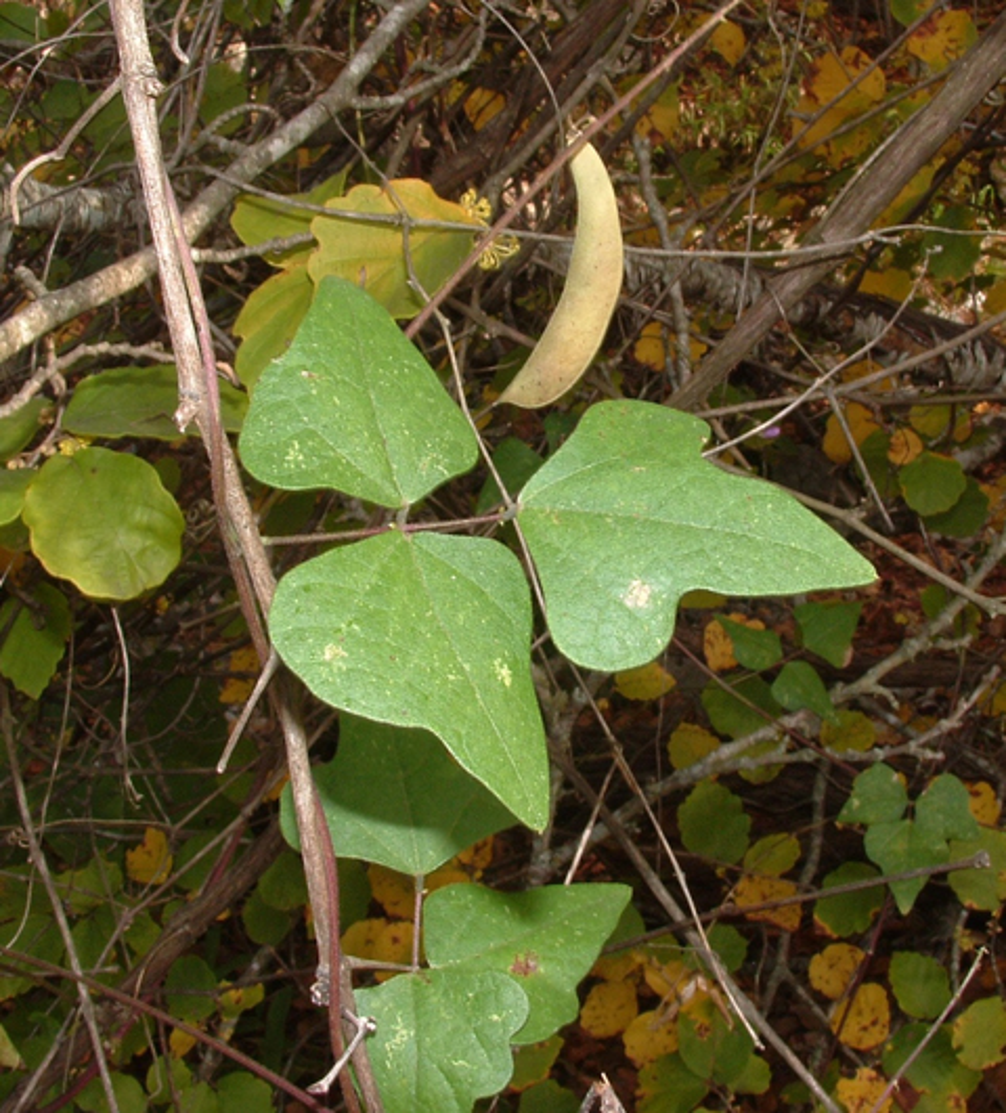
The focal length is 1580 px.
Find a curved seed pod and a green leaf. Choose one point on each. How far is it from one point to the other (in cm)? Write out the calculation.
Curved seed pod: at (577, 292), depth ≈ 32.3 cm
Green leaf: at (659, 533), depth ≈ 27.2 cm
Gap in the image plane ≈ 5.1 cm
Depth gap = 32.3 - 27.2 = 5.1 cm
Total distance = √(gap in the image plane² + depth gap²) = √(5.1² + 5.1²) = 7.2 cm
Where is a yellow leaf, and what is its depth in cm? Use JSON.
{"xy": [768, 893], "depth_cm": 52.9}
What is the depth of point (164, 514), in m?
0.339
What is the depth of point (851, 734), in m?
0.497
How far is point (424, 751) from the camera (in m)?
0.318
